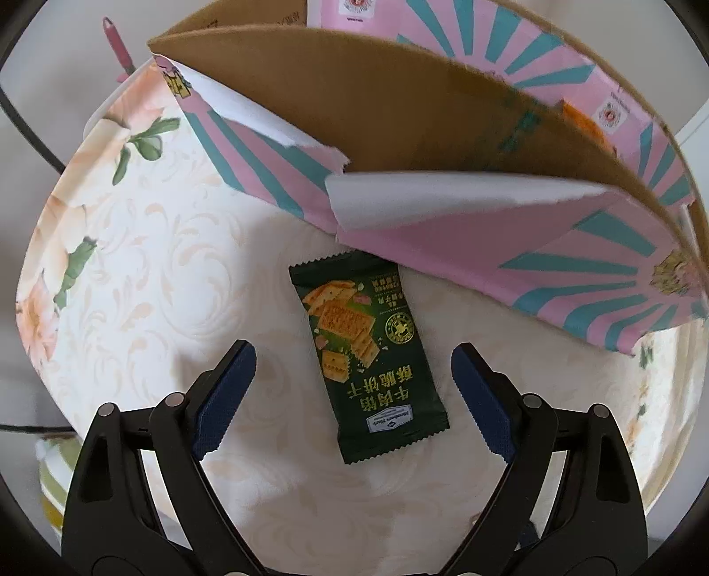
1. 0.08 m wide hole, the green cracker packet pass or not
1) No 2) Yes
2
2. What's the depth to the green cracker packet?
1) 0.175 m 2) 0.439 m 3) 0.111 m 4) 0.278 m
3
